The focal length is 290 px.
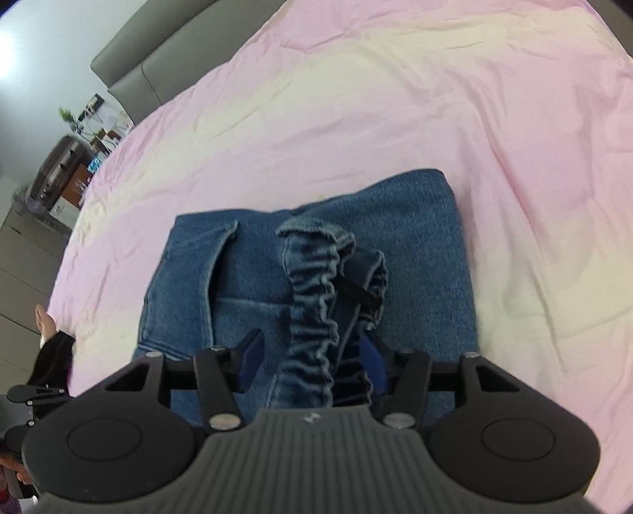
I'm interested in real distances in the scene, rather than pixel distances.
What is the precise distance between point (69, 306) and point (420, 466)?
3.000 ft

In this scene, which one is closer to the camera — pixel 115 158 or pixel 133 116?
pixel 115 158

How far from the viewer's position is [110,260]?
0.553 meters

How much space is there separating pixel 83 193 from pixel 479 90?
2.146 meters

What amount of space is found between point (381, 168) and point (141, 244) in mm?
462

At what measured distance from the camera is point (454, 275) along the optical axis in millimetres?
173

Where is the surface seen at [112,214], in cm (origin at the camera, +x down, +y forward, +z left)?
(-15.2, 69.7, 58.5)

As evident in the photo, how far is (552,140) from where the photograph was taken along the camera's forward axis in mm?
195

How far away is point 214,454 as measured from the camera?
0.150 ft

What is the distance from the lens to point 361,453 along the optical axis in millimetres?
47

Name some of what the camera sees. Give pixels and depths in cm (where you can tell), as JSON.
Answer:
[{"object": "grey headboard", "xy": [158, 59], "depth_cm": 89.1}, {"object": "gathered elastic waistband", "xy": [316, 301]}]

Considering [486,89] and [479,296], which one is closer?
[479,296]

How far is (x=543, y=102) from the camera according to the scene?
210mm

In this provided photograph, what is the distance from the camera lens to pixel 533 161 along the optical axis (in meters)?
0.201

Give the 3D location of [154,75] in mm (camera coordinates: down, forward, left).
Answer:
(-841, 950, 705)

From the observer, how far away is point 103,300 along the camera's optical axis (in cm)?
49.7

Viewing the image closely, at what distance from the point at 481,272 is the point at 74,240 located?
45.67 inches

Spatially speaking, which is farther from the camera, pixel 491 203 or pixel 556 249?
pixel 491 203
